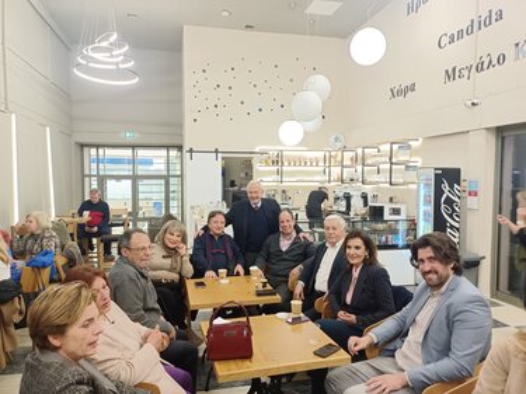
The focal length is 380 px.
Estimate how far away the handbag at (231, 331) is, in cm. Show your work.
Opposite edges: (228, 301), (228, 360)
Real span across the view ≈ 31.0 cm
Span in the image = 360 - 301 = 59 px
Distance = focal length · real span / span in the image = 380 · 31.0 / 59 = 199.7 cm
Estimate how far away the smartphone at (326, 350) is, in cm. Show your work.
Opposite edges: (316, 356), (337, 345)
Real span across the view ≈ 13.0 cm
Span in the image = √((337 - 316)² + (356 - 345)²) = 24 px
Distance = focal length · real span / span in the image = 380 · 13.0 / 24 = 205.8 cm
